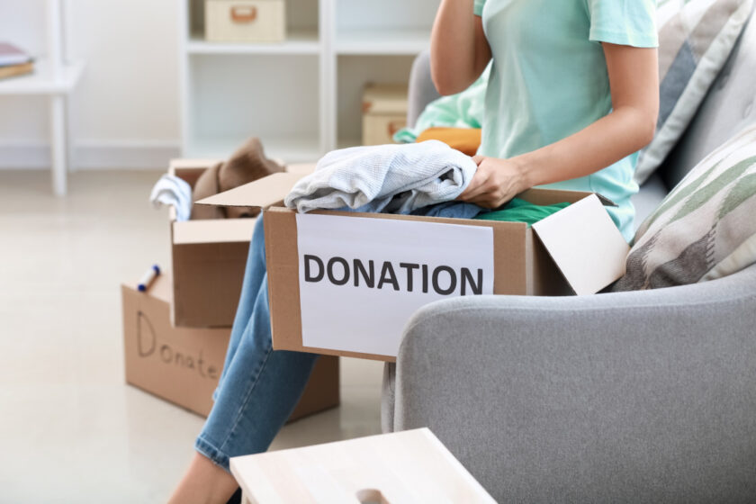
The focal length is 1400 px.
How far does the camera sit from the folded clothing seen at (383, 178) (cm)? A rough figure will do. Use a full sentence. In camera coordinates, the folded clothing seen at (383, 178) has a depth of 202 cm.
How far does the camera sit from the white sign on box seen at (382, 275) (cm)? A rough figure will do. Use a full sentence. In camera coordinates, the white sign on box seen at (382, 275) has a depth of 208 cm.
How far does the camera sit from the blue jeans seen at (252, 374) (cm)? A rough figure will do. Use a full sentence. In camera coordinates, the blue jeans seen at (252, 374) has a depth of 239 cm.
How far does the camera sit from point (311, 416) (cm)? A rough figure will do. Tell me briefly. In camera coordinates, point (311, 416) has a depth of 303 cm.
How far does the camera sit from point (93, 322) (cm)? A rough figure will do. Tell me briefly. In camera coordinates, point (93, 322) has a depth of 353 cm.
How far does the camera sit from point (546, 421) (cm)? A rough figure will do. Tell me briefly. In camera coordinates, point (546, 421) has a depth of 193 cm.
